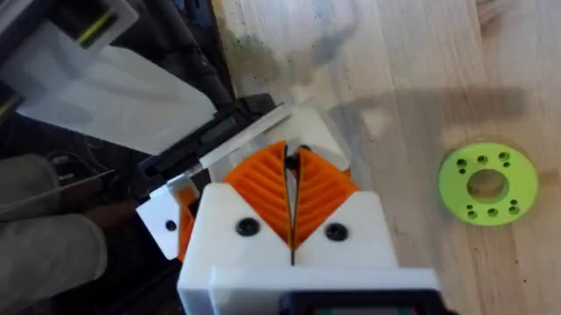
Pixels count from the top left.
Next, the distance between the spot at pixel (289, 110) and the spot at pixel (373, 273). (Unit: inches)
My estimate is 4.9 in.

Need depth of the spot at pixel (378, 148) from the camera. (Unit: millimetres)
379 mm from the camera.

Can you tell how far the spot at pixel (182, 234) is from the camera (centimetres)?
26.2 cm or so.

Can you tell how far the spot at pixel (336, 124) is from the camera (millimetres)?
Close to 390 mm.

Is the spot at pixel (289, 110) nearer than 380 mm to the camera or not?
Yes.

